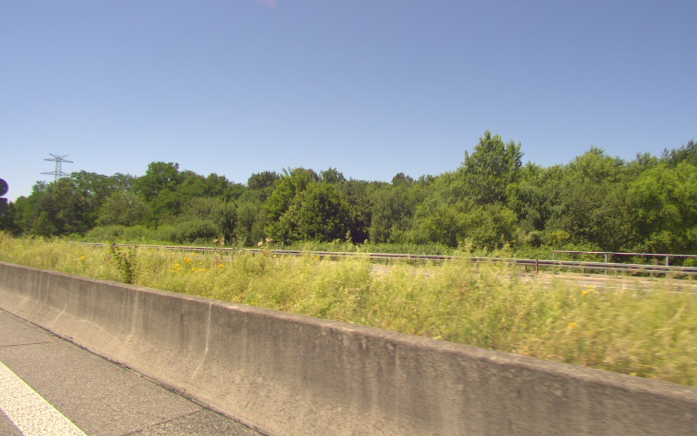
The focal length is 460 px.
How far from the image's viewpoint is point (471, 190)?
47.5m

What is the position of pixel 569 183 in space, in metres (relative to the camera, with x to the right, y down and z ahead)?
(18.83, -2.91, 38.33)

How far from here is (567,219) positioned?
1414 inches

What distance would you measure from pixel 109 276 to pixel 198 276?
4.88 feet

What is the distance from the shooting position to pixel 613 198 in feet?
116

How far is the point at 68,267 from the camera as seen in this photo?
8505 millimetres

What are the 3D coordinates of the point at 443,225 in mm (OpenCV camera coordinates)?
(6736, 531, 32308)

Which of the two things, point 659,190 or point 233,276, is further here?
point 659,190

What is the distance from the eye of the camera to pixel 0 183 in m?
19.3

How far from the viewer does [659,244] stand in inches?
1318

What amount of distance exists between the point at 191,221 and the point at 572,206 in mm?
62596

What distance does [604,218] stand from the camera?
121 ft

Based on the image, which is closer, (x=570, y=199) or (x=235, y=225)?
(x=570, y=199)

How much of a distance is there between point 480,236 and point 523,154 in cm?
1881

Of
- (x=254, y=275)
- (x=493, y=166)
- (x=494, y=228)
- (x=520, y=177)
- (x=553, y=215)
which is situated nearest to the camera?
(x=254, y=275)

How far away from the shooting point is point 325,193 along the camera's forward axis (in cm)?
5716

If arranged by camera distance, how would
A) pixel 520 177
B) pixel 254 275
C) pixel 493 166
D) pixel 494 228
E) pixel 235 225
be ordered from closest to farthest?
pixel 254 275, pixel 494 228, pixel 520 177, pixel 493 166, pixel 235 225

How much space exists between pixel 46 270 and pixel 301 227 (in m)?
47.0

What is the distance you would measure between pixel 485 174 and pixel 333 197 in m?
19.8

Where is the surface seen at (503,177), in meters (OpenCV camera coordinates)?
(15.38, -3.83, 44.96)

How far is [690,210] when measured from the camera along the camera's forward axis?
33.7 metres

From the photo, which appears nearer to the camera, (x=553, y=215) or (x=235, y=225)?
(x=553, y=215)

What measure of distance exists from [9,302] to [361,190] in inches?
2246
